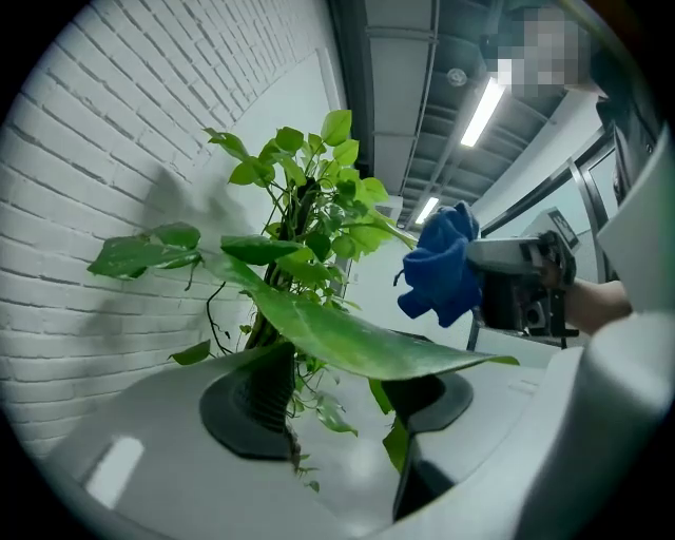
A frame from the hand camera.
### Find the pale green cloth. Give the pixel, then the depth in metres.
Not in the image.

### Give me the range from the camera to the cloth. (in metres)
0.12 m.

